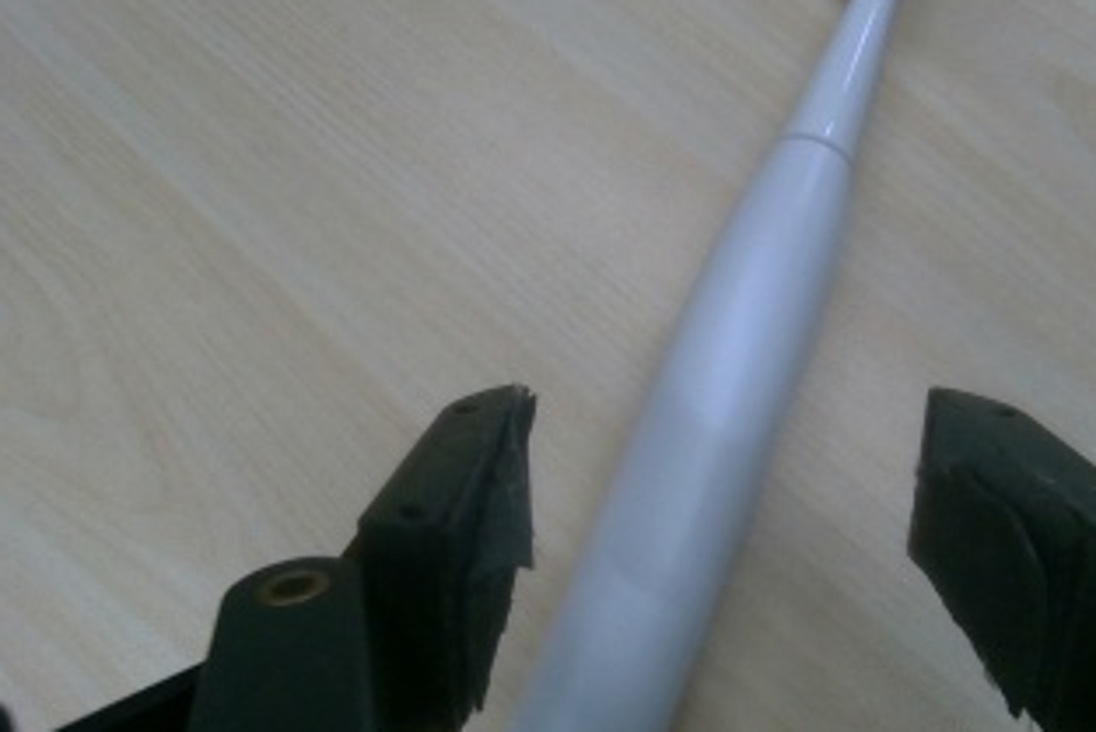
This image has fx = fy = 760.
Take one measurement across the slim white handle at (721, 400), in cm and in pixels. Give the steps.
True size ≈ 2.4 cm
Opposite edges: (658, 374), (774, 422)
Size in the image = √((774 - 658)² + (422 - 374)²) = 126 px
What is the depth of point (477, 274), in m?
0.165
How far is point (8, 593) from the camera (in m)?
0.155
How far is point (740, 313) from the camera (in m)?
0.147
